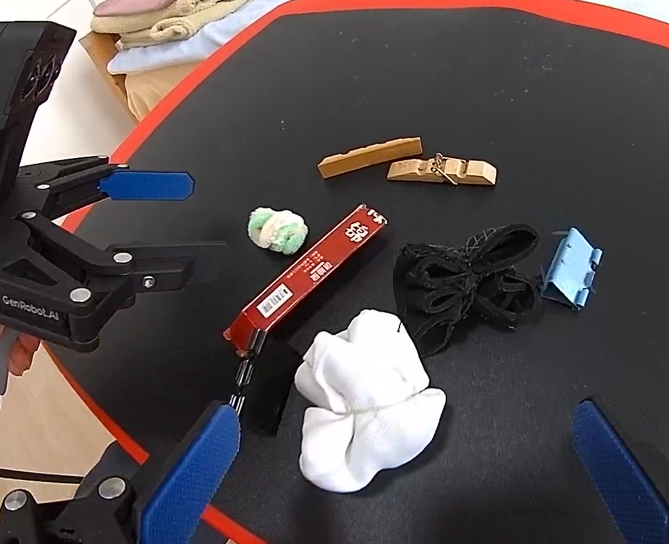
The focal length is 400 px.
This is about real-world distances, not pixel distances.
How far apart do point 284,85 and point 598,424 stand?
0.33 m

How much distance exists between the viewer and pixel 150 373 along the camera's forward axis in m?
0.20

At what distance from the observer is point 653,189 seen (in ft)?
0.54

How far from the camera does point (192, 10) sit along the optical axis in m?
0.64

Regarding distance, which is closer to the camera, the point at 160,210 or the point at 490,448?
the point at 490,448

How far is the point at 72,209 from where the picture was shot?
7.20 inches

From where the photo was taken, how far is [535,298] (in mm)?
138

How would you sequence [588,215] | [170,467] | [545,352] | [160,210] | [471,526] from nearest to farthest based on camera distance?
[170,467]
[471,526]
[545,352]
[588,215]
[160,210]

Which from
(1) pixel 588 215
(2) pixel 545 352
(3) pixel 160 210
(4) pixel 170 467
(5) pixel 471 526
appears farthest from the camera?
(3) pixel 160 210

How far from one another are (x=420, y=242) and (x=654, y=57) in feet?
0.92

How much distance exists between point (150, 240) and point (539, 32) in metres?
0.35

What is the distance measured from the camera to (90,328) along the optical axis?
0.12m

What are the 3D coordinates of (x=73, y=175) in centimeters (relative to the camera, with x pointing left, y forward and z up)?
(14.5, 18.2, 5.3)

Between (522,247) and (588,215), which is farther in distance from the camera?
(588,215)

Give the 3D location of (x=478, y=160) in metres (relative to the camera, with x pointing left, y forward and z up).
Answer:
(-0.078, 0.208, 0.063)

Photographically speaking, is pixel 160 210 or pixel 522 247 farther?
pixel 160 210

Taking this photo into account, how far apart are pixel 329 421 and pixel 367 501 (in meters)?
0.04

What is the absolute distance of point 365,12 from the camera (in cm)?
37.2

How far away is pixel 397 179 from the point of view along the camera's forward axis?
0.21 meters

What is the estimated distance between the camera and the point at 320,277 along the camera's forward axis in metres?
0.18

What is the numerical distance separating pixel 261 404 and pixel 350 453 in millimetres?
52

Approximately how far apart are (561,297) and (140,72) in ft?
3.23

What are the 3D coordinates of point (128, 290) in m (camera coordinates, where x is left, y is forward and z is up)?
(0.076, 0.134, -0.006)
